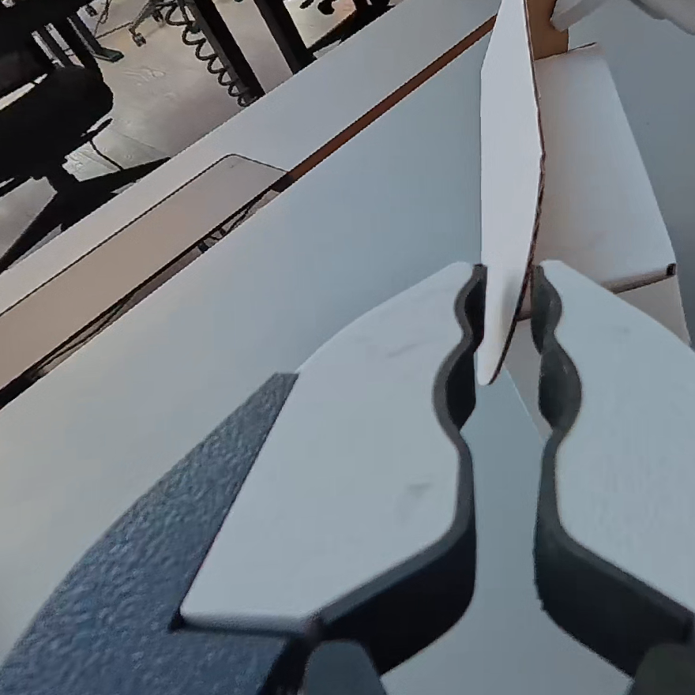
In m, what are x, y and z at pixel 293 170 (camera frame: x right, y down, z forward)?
(-0.034, -0.141, 0.523)

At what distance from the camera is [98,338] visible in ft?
1.53

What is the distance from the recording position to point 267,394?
97mm

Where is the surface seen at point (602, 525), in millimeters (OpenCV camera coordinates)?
(29, 20, 67)

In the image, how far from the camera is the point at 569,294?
0.11m

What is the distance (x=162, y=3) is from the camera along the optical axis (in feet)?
13.40

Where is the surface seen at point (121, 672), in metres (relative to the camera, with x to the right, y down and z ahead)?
(-0.019, 0.029, 0.067)

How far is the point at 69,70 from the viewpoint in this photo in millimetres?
2024

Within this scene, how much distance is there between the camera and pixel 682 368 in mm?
85

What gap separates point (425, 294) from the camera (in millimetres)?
113

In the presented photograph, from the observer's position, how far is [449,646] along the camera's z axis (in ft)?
0.73

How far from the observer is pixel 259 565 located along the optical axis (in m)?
0.07
